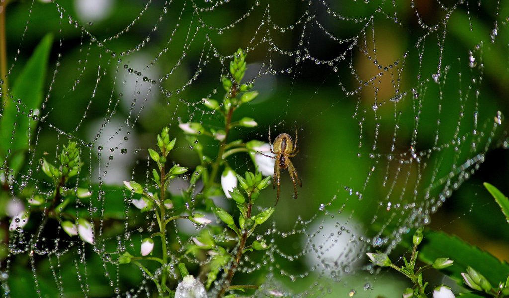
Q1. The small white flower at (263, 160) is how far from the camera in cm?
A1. Around 12.6 cm.

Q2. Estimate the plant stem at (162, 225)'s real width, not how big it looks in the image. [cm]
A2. Around 0.1 cm.

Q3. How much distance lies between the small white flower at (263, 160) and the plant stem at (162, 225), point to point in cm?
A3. Around 2.9 cm.

